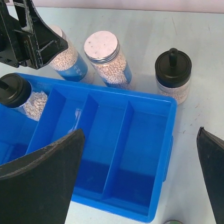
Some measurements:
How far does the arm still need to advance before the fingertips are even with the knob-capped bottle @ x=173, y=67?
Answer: Still 18.2 cm.
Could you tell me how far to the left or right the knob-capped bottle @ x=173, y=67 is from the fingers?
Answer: Approximately 5.4 cm to the right.
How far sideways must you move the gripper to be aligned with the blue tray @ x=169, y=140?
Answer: Should be 4.5 cm to the right.
